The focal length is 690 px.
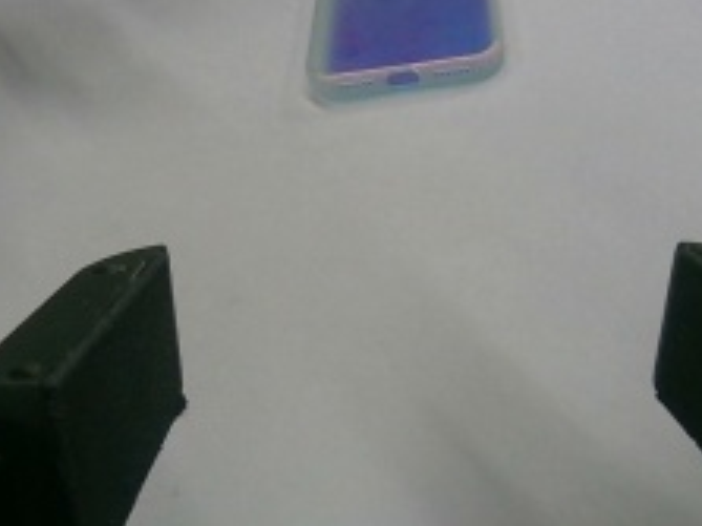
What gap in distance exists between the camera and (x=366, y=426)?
0.577 feet

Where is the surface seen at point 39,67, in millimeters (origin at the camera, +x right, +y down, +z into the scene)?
(-147, -92, 331)

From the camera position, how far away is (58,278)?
0.239 metres

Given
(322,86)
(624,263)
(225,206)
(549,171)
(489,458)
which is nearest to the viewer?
(489,458)

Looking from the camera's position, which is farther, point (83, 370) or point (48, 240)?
point (48, 240)

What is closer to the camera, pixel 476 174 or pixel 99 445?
pixel 99 445

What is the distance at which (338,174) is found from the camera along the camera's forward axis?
0.238 meters

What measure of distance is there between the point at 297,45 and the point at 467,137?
0.098 metres

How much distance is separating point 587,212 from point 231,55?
0.173 metres

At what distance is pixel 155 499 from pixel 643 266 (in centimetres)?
14.5

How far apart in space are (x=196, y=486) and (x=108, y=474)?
0.106m

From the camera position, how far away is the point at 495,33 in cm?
26.5

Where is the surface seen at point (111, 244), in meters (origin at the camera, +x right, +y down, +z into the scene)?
(-0.084, -0.006, 0.244)

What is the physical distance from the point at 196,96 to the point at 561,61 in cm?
14.4

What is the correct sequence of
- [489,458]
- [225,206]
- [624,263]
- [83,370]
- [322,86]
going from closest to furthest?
1. [83,370]
2. [489,458]
3. [624,263]
4. [225,206]
5. [322,86]

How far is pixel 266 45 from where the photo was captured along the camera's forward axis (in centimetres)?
29.9

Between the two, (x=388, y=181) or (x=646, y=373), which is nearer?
(x=646, y=373)

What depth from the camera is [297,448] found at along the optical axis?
0.177 m

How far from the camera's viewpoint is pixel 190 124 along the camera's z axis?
277mm

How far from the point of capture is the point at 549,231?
201mm

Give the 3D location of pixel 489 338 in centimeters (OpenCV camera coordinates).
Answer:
(3.8, 2.1, 18.3)

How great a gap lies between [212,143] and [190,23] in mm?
90

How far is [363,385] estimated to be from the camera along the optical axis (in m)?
0.184
